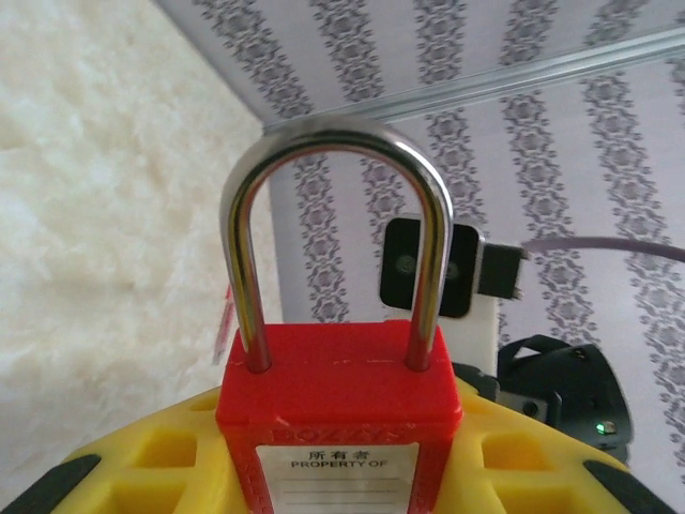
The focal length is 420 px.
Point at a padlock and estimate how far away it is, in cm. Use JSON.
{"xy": [338, 414], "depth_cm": 6.5}
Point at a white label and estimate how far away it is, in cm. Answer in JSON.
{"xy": [310, 479], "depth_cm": 7.3}
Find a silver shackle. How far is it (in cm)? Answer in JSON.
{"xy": [371, 139], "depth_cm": 5.3}
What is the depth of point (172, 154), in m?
0.47
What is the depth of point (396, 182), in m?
0.78
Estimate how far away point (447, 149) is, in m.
0.77
